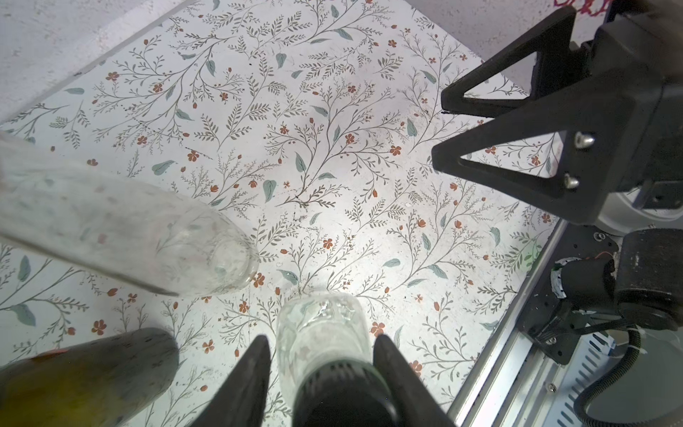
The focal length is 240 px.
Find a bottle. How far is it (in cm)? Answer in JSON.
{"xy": [89, 384], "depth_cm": 17.7}
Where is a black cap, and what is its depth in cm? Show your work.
Pixel: (366, 406)
Edge pixels: (297, 393), (390, 393)
Apparent size = 390 - 297 = 93 px
Real size: about 2.6 cm
Depth = focal length * real size / apparent size = 240 * 2.6 / 93 = 6.7 cm
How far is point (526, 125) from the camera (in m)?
0.113
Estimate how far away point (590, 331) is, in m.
0.302
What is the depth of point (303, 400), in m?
0.065
